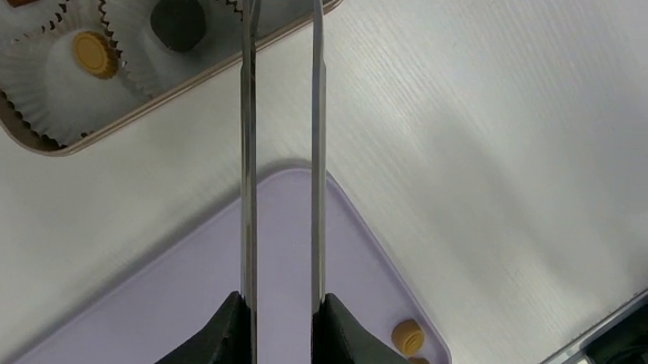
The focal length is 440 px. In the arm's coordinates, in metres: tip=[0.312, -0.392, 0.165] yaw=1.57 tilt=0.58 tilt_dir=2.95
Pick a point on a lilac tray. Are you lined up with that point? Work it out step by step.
Lilac tray: at (144, 317)
Going straight down, the gripper lands at: (258, 209)
Offset right in the image ≈ -0.080 m
Offset up in the image ≈ -0.076 m
Image right, in the arm's axes = (cos(yaw), sin(yaw)) = (cos(1.57), sin(1.57)) = (0.001, 1.000)
Image up, in the arm's axes = (-sin(yaw), cos(yaw)) = (-1.000, 0.001)
Move = offset right × image right + offset up × image up = -0.080 × (0.001, 1.000) + (-0.076) × (-1.000, 0.001) = (0.076, -0.080) m
Goal = tip + move = (0.312, -0.392) + (0.076, -0.080) = (0.388, -0.472) m
Length of the move = √(0.076² + (-0.080)²) = 0.110 m
Lined up (within 0.02 m)? 0.110 ≥ 0.02, so no
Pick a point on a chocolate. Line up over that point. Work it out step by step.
Chocolate: at (178, 26)
Going straight down, the gripper lands at: (258, 209)
Offset right in the image ≈ -0.041 m
Offset up in the image ≈ 0.105 m
Image right, in the arm's axes = (cos(yaw), sin(yaw)) = (cos(1.57), sin(1.57)) = (0.001, 1.000)
Image up, in the arm's axes = (-sin(yaw), cos(yaw)) = (-1.000, 0.001)
Move = offset right × image right + offset up × image up = -0.041 × (0.001, 1.000) + 0.105 × (-1.000, 0.001) = (-0.105, -0.041) m
Goal = tip + move = (0.312, -0.392) + (-0.105, -0.041) = (0.207, -0.433) m
Length of the move = √((-0.105)² + (-0.041)²) = 0.113 m
Lined up before the move (within 0.02 m)? 0.113 ≥ 0.02, so no
